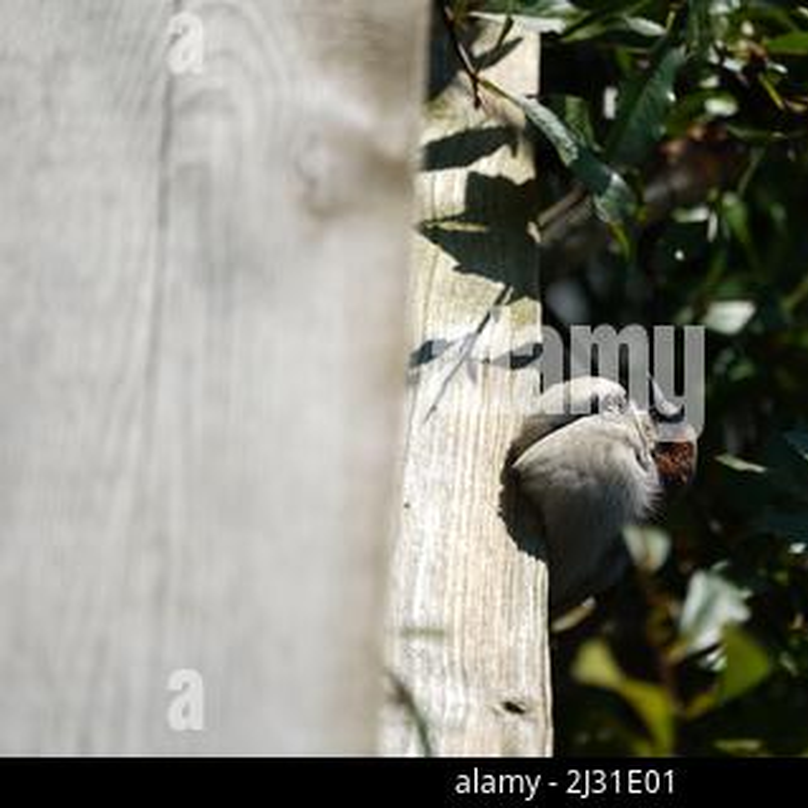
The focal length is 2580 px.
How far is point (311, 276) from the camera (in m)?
0.783
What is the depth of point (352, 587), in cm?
74.2
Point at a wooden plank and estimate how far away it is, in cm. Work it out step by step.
Location: (473, 433)
Edge pixels: (463, 751), (488, 29)
Size in pixels = sqrt((488 - 463)^2 + (751 - 29)^2) = 722 px
Physical size: about 26.6 cm
Depth = focal length * physical size / size in pixels = 2580 * 26.6 / 722 = 95.1 cm
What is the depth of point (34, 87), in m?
0.863
